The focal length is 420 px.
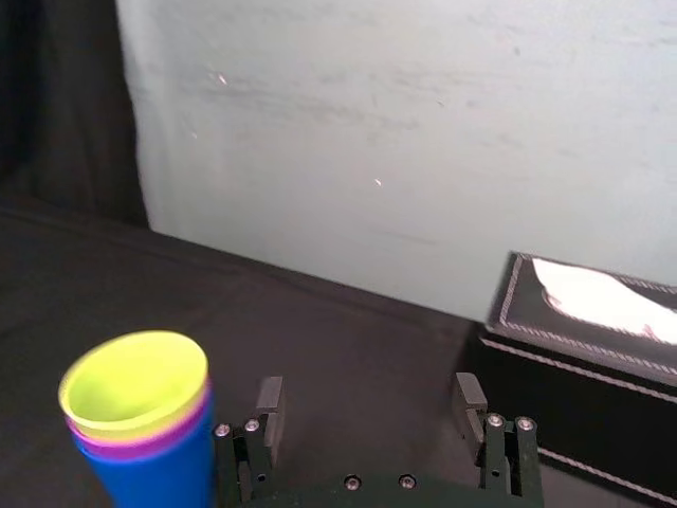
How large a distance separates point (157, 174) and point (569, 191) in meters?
0.814

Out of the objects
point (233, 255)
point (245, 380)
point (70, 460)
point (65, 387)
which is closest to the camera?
point (65, 387)

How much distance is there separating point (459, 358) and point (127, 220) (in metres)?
0.723

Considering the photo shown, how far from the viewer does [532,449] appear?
0.142 meters

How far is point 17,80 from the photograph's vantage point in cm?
68.9

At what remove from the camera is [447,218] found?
0.664 meters

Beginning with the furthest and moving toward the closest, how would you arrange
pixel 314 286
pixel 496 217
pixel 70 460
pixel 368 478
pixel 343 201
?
pixel 343 201, pixel 496 217, pixel 314 286, pixel 70 460, pixel 368 478

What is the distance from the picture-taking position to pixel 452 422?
313 mm

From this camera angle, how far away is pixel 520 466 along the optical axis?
138mm

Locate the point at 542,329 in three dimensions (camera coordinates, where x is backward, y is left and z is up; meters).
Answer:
(-0.262, -0.126, -0.044)

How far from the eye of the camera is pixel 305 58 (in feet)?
2.178

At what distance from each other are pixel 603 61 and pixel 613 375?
1.414ft

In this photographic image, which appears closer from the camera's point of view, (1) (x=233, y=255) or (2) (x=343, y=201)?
(1) (x=233, y=255)

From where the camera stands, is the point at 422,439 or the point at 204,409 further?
the point at 422,439

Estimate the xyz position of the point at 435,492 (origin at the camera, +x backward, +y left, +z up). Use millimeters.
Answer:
(-113, -25, -64)

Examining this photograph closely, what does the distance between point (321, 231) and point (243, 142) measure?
222 millimetres

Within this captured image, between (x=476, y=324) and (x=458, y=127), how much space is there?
315 mm

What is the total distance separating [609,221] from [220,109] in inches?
26.44

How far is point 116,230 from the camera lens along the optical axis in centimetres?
58.8

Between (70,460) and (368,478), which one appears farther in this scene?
(70,460)

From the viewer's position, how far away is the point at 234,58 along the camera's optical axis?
28.41 inches

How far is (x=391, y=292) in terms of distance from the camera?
77.5cm

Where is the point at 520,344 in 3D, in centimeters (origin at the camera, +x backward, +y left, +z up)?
(-25.4, -10.9, -5.1)
